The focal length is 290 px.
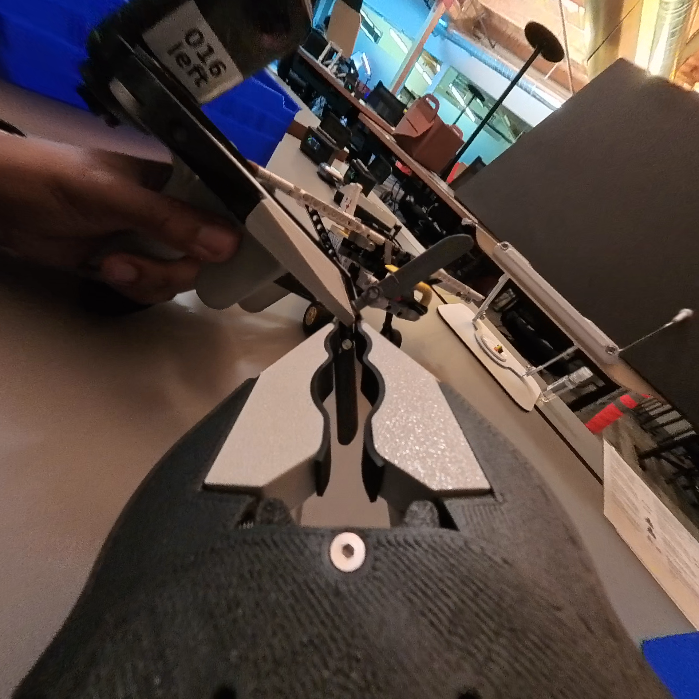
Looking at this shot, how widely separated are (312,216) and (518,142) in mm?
424

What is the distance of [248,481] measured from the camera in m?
0.065

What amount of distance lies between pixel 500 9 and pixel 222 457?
7655mm

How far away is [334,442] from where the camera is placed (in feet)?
0.704

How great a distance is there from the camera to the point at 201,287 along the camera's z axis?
0.476ft

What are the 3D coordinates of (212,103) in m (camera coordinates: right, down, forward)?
(-0.160, -0.287, 0.342)

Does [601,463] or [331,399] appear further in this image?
[601,463]

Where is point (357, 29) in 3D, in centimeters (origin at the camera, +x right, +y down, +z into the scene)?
(5.8, -226.8, 208.0)

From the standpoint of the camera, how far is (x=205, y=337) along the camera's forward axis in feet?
0.682

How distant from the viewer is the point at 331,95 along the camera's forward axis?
2.250 meters

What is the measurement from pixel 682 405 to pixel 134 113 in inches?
21.11

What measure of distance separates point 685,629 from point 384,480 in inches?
20.34

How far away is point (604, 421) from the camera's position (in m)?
2.228

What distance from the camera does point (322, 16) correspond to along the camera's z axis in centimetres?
407.9

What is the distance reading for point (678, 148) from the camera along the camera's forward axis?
1.230 ft

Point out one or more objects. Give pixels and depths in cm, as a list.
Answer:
- large black panel (590,166): 41.2 cm

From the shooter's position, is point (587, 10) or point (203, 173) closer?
point (203, 173)

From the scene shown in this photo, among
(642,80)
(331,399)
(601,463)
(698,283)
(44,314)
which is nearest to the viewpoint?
(44,314)
